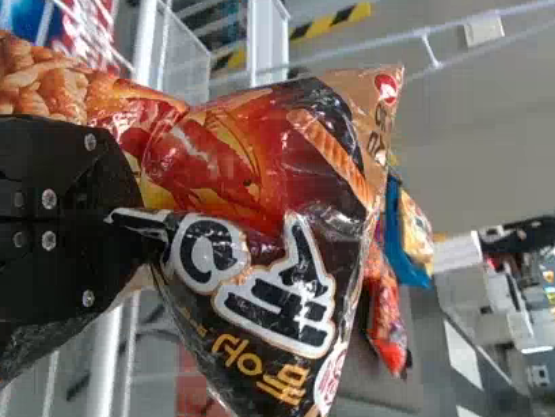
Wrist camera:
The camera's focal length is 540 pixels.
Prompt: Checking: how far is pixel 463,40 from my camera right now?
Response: Roughly 169.1 centimetres.

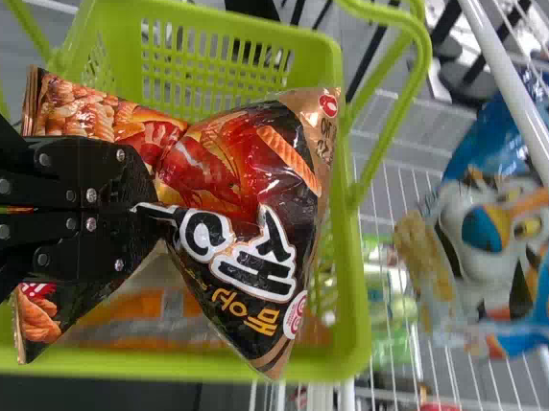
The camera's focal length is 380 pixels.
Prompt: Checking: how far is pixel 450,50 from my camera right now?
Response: Roughly 223.6 centimetres.

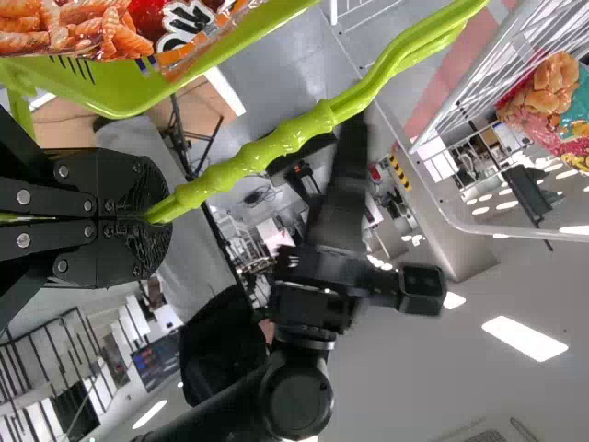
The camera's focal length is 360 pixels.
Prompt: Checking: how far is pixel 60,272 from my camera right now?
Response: Roughly 13.6 centimetres.

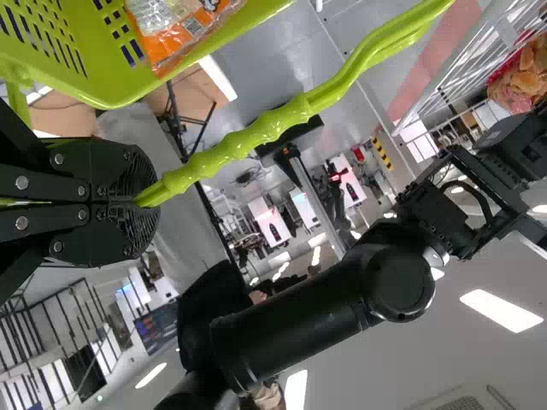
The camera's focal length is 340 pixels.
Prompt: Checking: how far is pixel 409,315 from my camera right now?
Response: Roughly 31.6 centimetres.

